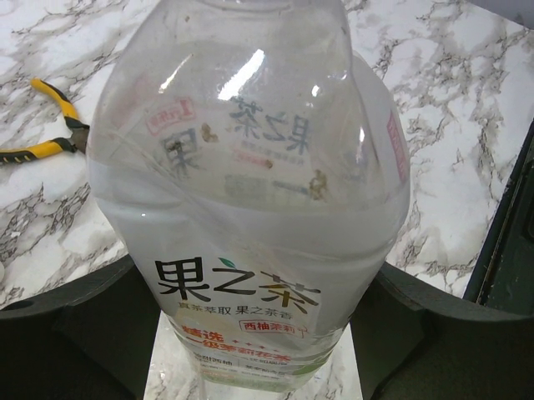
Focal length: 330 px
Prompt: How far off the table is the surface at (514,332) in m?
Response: About 0.272 meters.

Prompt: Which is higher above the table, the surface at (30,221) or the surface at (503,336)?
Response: The surface at (503,336).

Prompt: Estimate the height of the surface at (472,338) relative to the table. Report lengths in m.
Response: About 0.263 meters.

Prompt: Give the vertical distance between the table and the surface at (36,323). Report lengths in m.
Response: About 0.252 meters.

